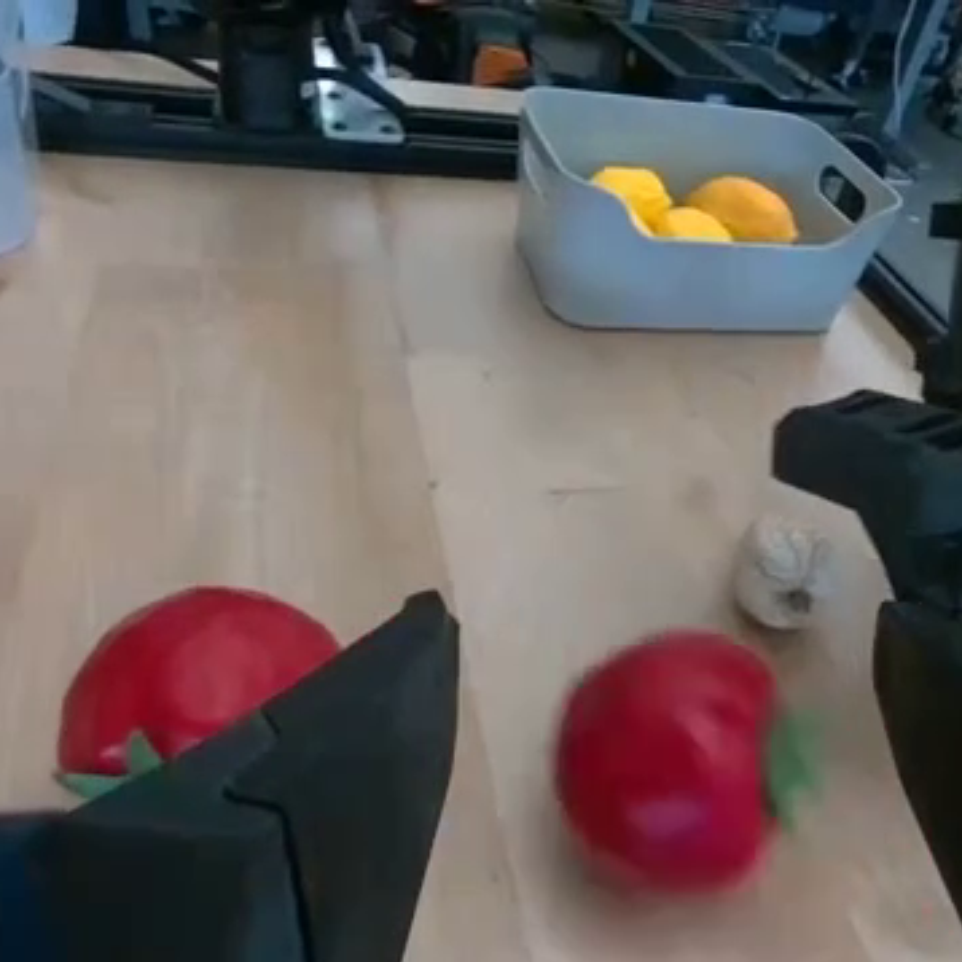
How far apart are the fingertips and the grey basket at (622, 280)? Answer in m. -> About 0.358 meters straight-line.
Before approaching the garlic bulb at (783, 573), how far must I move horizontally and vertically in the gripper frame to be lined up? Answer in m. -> Move the gripper 0.058 meters right and 0.081 meters down.
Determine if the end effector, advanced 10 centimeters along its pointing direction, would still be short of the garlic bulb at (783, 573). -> yes
